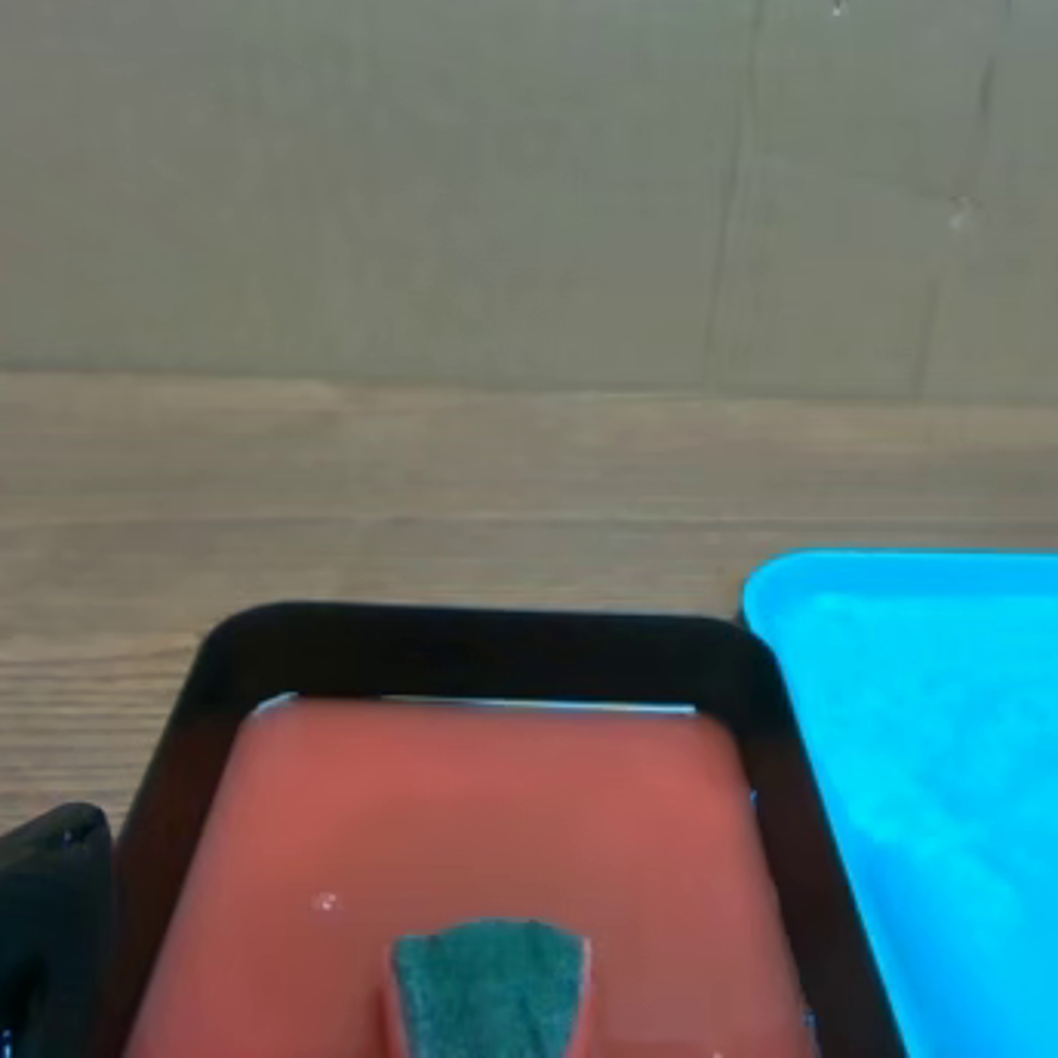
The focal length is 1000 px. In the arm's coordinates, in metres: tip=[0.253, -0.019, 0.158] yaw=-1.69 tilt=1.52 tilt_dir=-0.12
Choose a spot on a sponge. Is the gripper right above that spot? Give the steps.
Sponge: at (490, 979)
Where the gripper would land: below the picture
Gap right in the picture ≈ -0.013 m
Gap up in the picture ≈ 0.082 m
Picture right, in the arm's axes = (cos(yaw), sin(yaw)) = (cos(-1.69), sin(-1.69)) = (-0.119, -0.993)
Picture up, in the arm's axes = (-sin(yaw), cos(yaw)) = (0.993, -0.119)
Move = gap right × picture right + gap up × picture up = -0.013 × (-0.119, -0.993) + 0.082 × (0.993, -0.119) = (0.083, 0.003) m
New position = tip + move = (0.253, -0.019) + (0.083, 0.003) = (0.336, -0.016) m
Distance to move = √(0.083² + 0.003²) = 0.083 m
Lined up (within 0.02 m)? 0.083 ≥ 0.02, so no
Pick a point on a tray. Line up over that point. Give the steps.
Tray: at (1044, 693)
Where the gripper would land: below the picture
Gap right in the picture ≈ 0.186 m
Gap up in the picture ≈ 0.237 m
Picture right, in the arm's axes = (cos(yaw), sin(yaw)) = (cos(-1.69), sin(-1.69)) = (-0.119, -0.993)
Picture up, in the arm's axes = (-sin(yaw), cos(yaw)) = (0.993, -0.119)
Move = gap right × picture right + gap up × picture up = 0.186 × (-0.119, -0.993) + 0.237 × (0.993, -0.119) = (0.213, -0.213) m
New position = tip + move = (0.253, -0.019) + (0.213, -0.213) = (0.466, -0.232) m
Distance to move = √(0.213² + (-0.213)²) = 0.301 m
Lined up before the move (within 0.02 m)? 0.301 ≥ 0.02, so no
